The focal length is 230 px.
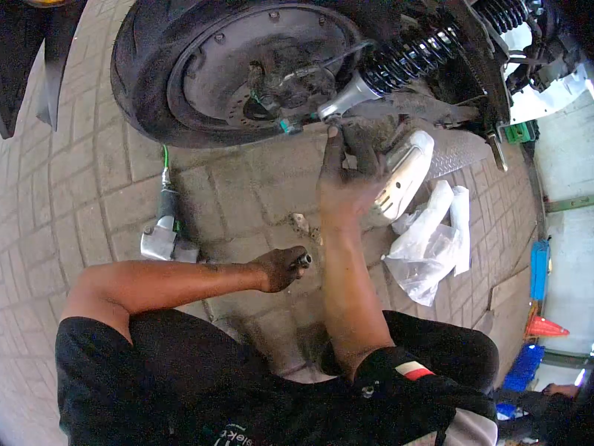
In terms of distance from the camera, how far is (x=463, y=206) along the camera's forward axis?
0.763 m

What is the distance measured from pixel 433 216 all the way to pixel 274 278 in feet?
1.924

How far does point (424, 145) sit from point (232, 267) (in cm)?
79.1

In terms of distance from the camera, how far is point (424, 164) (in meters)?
0.719

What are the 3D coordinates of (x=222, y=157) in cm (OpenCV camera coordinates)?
(-19.9, -17.8, 57.6)

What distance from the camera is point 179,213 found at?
1.671 ft

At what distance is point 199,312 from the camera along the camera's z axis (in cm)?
50.8

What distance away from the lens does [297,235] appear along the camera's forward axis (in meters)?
0.610

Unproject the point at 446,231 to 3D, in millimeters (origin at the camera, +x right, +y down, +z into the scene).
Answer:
(484, 28, 619)

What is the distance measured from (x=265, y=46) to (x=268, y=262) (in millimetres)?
317

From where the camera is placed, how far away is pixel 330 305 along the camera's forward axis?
1.043 feet

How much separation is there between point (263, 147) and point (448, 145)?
86.2 centimetres

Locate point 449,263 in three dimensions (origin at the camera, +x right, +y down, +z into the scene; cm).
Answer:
(51.6, 13.3, 63.2)

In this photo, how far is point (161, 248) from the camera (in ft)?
1.440

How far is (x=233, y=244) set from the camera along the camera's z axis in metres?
0.550

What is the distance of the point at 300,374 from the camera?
0.578 metres

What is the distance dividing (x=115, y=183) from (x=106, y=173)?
5.0cm
